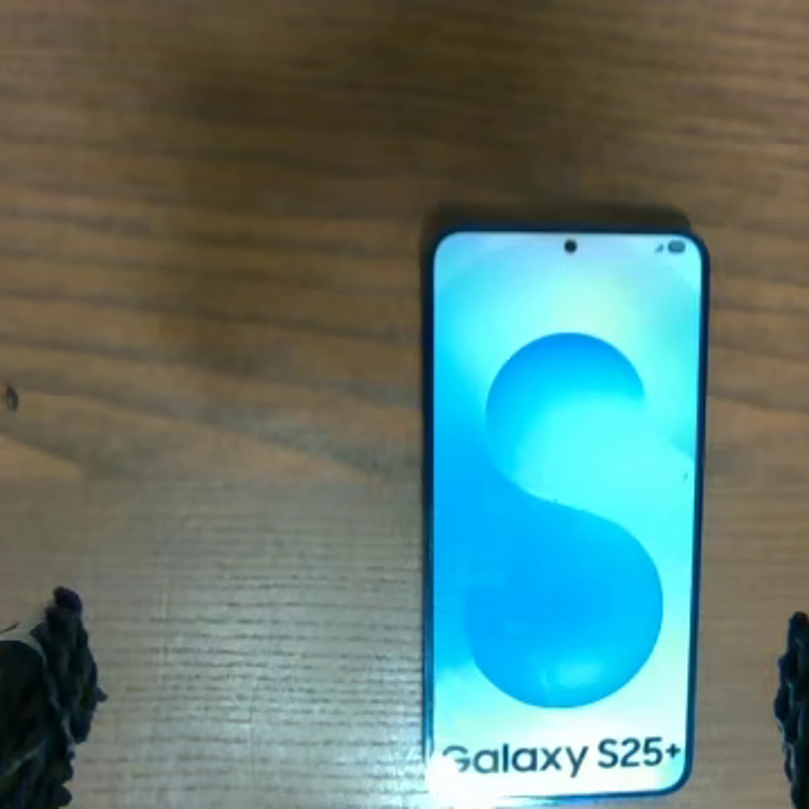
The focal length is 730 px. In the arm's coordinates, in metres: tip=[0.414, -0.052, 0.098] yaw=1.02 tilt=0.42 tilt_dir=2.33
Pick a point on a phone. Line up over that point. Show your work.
Phone: pixel (571, 517)
Where the gripper would land: (396, 509)
Gap right in the picture ≈ 0.045 m
Gap up in the picture ≈ -0.001 m
Picture right, in the arm's axes = (cos(yaw), sin(yaw)) = (cos(1.02), sin(1.02)) = (0.523, 0.852)
Picture up, in the arm's axes = (-sin(yaw), cos(yaw)) = (-0.852, 0.523)
Move = gap right × picture right + gap up × picture up = 0.045 × (0.523, 0.852) + (-0.001) × (-0.852, 0.523) = (0.024, 0.038) m
New position = tip + move = (0.414, -0.052) + (0.024, 0.038) = (0.438, -0.014) m
Length of the move = √(0.024² + 0.038²) = 0.045 m
Lined up before the move (within 0.02 m)? 0.045 ≥ 0.02, so no
